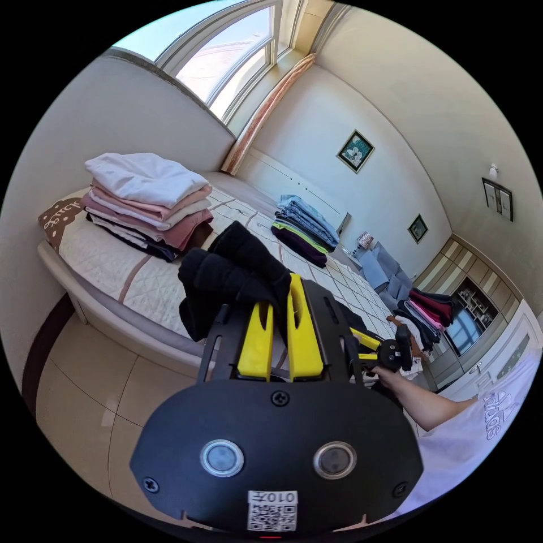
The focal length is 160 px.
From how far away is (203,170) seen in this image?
1318 mm

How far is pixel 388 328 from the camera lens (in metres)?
0.805

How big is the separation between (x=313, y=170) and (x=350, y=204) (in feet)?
2.664

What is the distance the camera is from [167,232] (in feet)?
0.845

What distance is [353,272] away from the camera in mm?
1375

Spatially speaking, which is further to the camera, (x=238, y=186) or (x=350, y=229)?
(x=350, y=229)

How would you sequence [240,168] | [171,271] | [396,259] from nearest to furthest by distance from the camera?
[171,271], [240,168], [396,259]

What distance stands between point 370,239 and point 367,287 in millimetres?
1520

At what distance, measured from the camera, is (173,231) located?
10.55 inches

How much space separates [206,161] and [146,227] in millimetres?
1510

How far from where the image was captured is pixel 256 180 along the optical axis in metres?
2.022

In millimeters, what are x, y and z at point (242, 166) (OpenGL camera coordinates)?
(-413, 1546, -1904)

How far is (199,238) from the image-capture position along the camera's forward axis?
1.278ft

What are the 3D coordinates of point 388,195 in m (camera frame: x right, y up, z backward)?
(2.041, 1.406, -2.118)

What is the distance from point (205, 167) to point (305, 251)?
4.512ft

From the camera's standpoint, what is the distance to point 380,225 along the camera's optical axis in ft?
7.880

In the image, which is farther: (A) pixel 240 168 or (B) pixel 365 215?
(B) pixel 365 215

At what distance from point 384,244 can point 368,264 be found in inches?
30.24

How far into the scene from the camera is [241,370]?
0.062m

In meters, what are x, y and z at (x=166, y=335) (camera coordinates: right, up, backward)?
(-0.208, -0.115, -0.257)

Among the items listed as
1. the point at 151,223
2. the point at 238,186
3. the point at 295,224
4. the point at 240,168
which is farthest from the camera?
the point at 240,168

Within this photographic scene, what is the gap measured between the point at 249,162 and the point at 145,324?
2.361 m

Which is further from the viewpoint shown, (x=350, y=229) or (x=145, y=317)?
(x=350, y=229)
